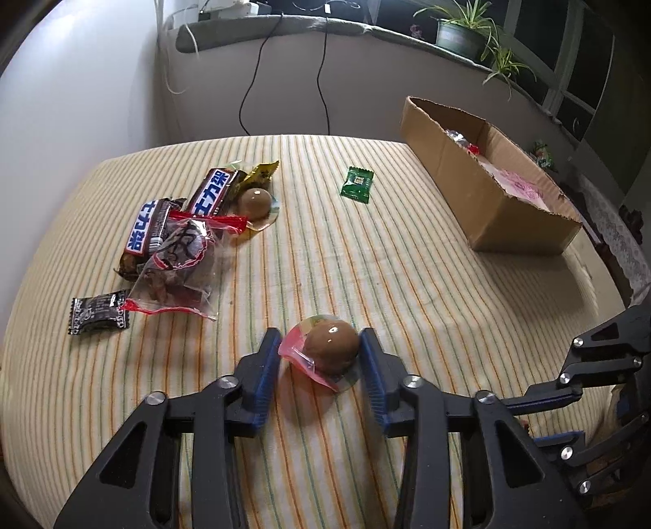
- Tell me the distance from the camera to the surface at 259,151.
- around 24.2 cm
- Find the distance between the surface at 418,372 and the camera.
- around 12.1 cm
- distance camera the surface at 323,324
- around 11.8 cm
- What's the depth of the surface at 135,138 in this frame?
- around 34.1 cm
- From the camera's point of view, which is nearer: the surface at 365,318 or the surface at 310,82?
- the surface at 365,318
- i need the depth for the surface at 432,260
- around 17.5 cm
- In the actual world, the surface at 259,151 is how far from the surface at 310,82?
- around 36.8 cm
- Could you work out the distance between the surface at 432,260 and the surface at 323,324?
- around 10.6 cm
